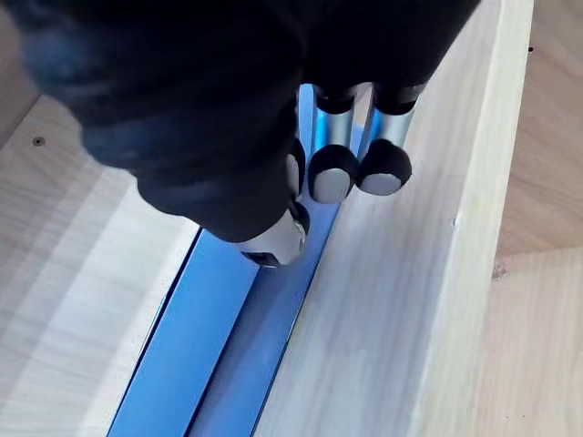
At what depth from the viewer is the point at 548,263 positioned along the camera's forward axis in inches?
16.32

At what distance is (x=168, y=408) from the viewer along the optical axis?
0.175m

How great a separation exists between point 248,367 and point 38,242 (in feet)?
1.068

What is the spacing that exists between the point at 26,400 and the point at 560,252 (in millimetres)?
742

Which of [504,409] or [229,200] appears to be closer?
[229,200]

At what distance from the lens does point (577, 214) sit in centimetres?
34.4

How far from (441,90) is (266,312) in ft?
0.643

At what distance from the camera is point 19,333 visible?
1.060 ft

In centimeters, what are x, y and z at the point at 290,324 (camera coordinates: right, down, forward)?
(0.5, 7.0, 20.2)

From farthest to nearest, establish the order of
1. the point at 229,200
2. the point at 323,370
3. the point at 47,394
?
the point at 47,394, the point at 323,370, the point at 229,200

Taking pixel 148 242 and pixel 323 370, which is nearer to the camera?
pixel 323 370

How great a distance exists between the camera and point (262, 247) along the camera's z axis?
96 mm

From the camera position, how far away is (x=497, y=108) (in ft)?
0.554

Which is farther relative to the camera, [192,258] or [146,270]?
[146,270]

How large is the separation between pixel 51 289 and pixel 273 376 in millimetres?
313

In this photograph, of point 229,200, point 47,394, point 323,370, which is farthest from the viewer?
point 47,394

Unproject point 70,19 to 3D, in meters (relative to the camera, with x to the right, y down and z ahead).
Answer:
(-0.028, -0.028, 0.036)

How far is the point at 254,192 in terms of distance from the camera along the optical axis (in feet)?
0.234

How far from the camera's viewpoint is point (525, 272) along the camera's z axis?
442mm

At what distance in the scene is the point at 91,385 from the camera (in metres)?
0.335

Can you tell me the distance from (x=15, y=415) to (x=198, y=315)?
328 millimetres

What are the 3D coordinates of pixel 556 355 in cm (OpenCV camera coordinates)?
(36.9, 17.1, 36.2)

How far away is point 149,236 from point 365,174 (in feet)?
1.093
